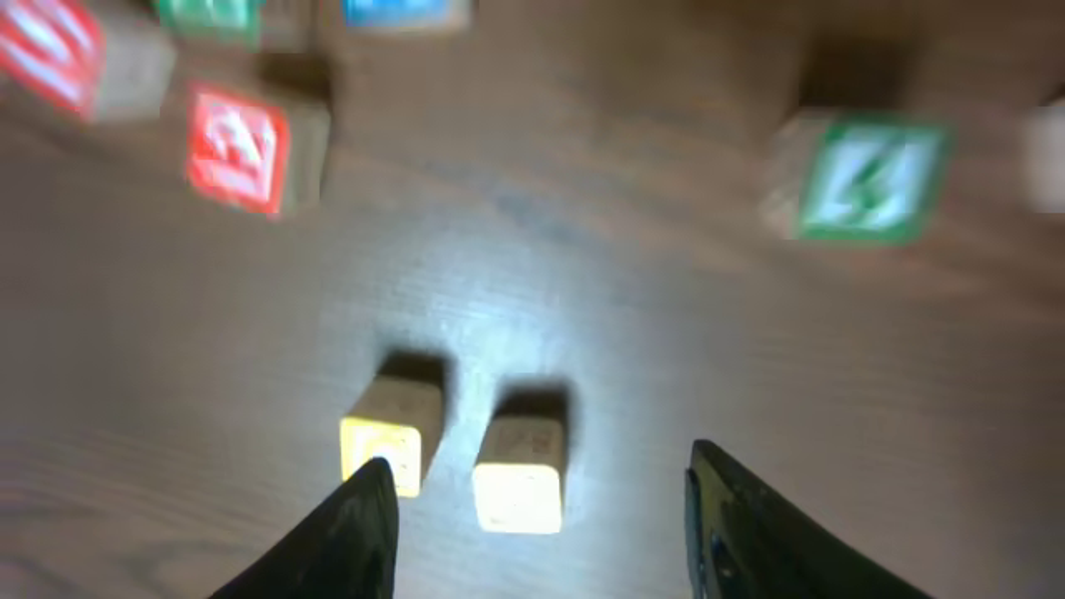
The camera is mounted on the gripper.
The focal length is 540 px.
A mislabeled point sits on the yellow cube at (520, 485) although it was supposed to mark the red-faced cube at (257, 133). Is the mistake an offset to the left or right?
right
If columns are counted from the image's right edge, is the red-faced cube at (257, 133)'s column number minus the yellow cube at (520, 485)'s positive or negative?
positive
